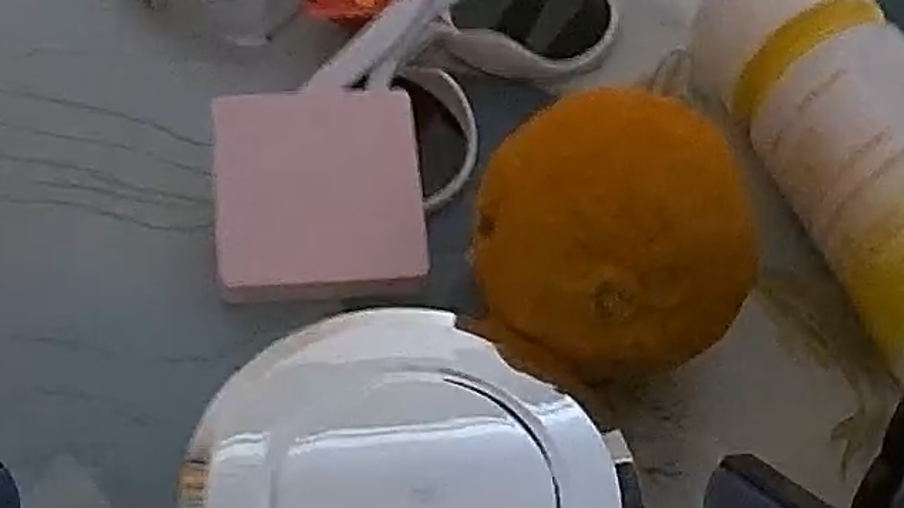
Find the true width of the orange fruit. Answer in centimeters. 5.1
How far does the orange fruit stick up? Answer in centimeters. 4.8
